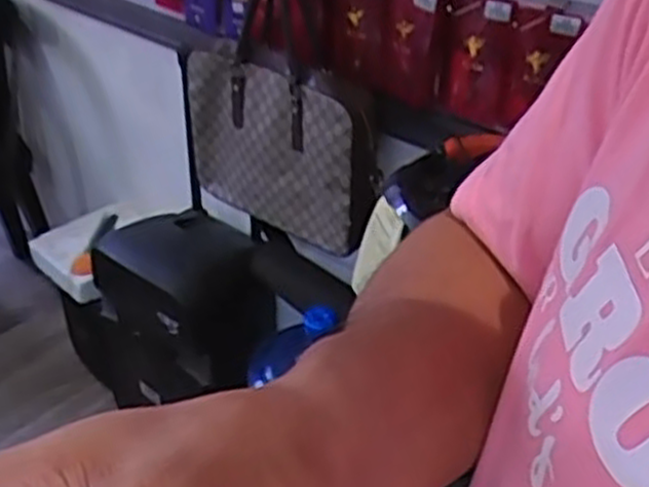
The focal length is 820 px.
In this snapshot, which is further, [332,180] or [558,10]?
[332,180]

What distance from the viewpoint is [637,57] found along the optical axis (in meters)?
0.278

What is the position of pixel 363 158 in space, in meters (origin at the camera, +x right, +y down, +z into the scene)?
(0.056, -0.124, 1.196)

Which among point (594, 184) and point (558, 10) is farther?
point (558, 10)

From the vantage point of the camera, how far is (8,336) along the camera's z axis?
1999 millimetres

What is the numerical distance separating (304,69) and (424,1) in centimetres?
21.2

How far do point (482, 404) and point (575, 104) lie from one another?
12.4 cm

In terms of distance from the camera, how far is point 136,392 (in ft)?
5.626

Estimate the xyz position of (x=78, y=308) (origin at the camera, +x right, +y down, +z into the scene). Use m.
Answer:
(-0.524, 0.139, 1.727)

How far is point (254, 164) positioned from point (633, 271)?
3.653ft

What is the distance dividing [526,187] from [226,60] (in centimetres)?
98.0

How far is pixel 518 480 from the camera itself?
0.922 ft

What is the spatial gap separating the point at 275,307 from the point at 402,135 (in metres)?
0.519

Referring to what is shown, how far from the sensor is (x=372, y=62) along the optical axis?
45.75 inches

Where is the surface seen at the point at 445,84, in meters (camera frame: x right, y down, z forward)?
(0.167, -0.220, 1.135)

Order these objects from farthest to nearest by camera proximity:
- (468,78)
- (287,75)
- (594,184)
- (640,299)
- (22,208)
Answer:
(22,208)
(287,75)
(468,78)
(594,184)
(640,299)

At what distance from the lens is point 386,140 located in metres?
1.187

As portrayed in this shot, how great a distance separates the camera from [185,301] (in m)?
1.480

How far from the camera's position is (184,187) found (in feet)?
7.928

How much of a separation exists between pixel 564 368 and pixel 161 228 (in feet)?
4.549

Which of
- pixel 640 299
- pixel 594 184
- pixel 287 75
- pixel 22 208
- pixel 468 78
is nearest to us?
pixel 640 299

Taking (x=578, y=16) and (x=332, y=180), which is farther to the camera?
(x=332, y=180)

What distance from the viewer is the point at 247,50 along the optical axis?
1.252 m
